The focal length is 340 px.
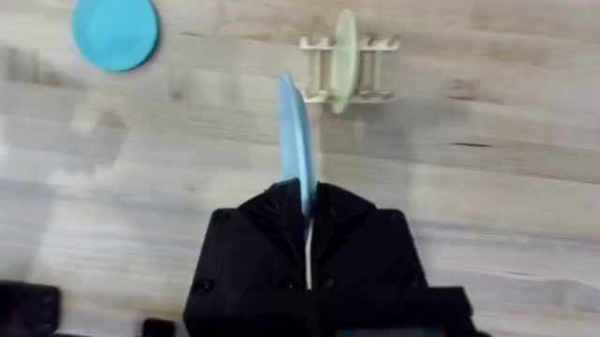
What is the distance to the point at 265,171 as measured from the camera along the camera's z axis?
0.477 m

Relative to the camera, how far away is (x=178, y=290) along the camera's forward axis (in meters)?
0.499

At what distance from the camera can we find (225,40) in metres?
0.460

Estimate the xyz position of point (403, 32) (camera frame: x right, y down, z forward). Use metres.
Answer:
(0.131, -0.173, 0.451)

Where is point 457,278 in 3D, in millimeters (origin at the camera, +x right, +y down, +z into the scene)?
(217, 163, 486)

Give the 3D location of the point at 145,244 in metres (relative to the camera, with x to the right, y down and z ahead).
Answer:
(-0.228, 0.117, 0.493)

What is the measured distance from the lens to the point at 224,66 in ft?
1.521

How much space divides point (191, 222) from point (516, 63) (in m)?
0.490

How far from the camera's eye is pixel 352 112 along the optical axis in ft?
1.525

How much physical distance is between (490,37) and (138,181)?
0.516 meters

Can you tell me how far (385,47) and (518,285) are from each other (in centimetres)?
38.2

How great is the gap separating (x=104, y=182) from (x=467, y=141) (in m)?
0.507

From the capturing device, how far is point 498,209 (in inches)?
18.63

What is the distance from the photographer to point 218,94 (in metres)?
0.468

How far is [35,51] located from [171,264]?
0.349 metres

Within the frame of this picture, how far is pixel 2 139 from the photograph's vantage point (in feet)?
1.586

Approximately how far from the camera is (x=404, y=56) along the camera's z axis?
454 millimetres

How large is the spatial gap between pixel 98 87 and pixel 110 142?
7.7 centimetres
